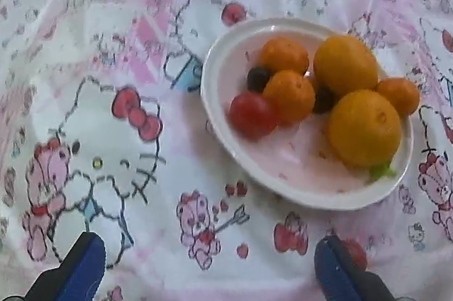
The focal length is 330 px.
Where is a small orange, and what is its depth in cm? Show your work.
Location: (288, 90)
Opposite edges: (275, 73), (306, 117)
Apparent span = sqrt((306 - 275)^2 + (117 - 73)^2) = 54 px
Real span ≈ 4.3 cm
Distance = focal length * real span / apparent span = 330 * 4.3 / 54 = 26.3 cm
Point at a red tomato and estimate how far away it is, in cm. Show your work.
Location: (252, 115)
Opposite edges: (234, 98), (269, 133)
Apparent span = sqrt((269 - 234)^2 + (133 - 98)^2) = 49 px
Real span ≈ 3.8 cm
Distance = focal length * real span / apparent span = 330 * 3.8 / 49 = 25.6 cm
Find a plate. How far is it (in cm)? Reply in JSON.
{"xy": [294, 160], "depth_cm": 26.0}
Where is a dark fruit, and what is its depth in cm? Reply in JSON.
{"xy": [258, 76], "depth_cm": 27.0}
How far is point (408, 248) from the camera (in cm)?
22.9
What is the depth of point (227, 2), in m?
0.32
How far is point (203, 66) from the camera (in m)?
0.26
